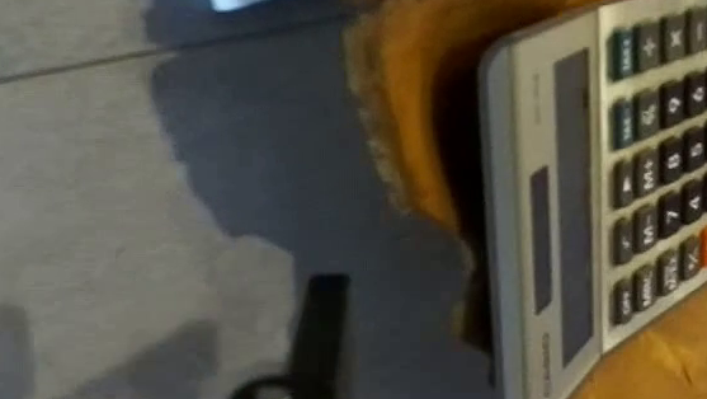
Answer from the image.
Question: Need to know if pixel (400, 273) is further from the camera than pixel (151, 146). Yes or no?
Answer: yes

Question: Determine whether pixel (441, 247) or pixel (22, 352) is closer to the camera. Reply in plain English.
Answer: Of pixel (441, 247) and pixel (22, 352), the one in front from the camera's view is pixel (22, 352).

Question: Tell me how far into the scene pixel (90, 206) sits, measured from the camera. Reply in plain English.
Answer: Along the camera's viewing axis, pixel (90, 206) is 0.206 m out.

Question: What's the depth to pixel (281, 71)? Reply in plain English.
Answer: In camera coordinates, pixel (281, 71) has a depth of 0.225 m.

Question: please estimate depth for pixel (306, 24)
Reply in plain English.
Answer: From the lens, pixel (306, 24) is about 0.226 m away.

